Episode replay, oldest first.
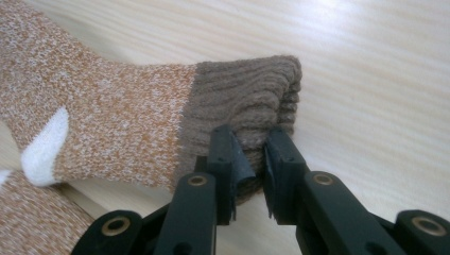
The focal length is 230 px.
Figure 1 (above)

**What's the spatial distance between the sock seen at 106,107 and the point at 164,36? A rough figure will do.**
99 mm

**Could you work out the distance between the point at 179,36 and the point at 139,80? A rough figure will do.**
80 mm

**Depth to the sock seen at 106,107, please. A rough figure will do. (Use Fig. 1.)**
145 mm

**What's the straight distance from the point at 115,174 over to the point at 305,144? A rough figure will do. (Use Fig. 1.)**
126 mm

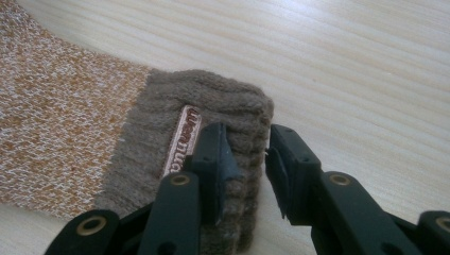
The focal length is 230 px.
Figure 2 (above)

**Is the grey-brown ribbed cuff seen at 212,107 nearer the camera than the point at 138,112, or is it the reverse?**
The grey-brown ribbed cuff seen at 212,107

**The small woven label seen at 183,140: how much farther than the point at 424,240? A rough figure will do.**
61 mm

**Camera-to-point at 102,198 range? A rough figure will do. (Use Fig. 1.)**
166 mm

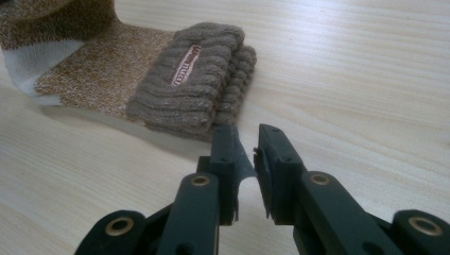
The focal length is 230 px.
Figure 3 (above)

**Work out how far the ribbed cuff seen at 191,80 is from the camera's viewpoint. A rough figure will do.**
157 mm

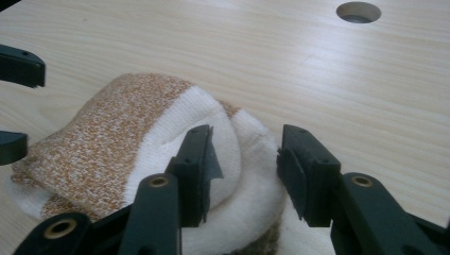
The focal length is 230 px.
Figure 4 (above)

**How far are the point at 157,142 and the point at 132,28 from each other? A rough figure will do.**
259 mm

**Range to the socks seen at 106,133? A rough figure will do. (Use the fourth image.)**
137 mm

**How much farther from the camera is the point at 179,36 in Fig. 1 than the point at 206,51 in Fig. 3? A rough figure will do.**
48 mm

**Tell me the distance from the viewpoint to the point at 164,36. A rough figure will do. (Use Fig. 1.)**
212 mm

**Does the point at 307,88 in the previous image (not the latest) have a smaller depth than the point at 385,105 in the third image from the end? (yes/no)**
No

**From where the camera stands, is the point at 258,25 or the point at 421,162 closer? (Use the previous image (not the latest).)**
The point at 421,162

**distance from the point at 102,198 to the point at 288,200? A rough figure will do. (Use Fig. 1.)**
144 mm

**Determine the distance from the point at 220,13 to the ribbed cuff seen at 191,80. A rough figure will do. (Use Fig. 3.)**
121 mm

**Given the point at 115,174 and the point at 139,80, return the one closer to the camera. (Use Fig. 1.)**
The point at 115,174

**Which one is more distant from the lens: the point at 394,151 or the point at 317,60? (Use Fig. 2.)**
The point at 317,60

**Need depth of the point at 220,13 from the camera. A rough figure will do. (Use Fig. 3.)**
239 mm

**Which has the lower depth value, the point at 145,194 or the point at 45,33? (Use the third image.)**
The point at 145,194

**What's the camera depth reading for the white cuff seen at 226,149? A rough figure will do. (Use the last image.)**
104 mm

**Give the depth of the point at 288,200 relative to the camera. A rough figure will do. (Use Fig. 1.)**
76 mm

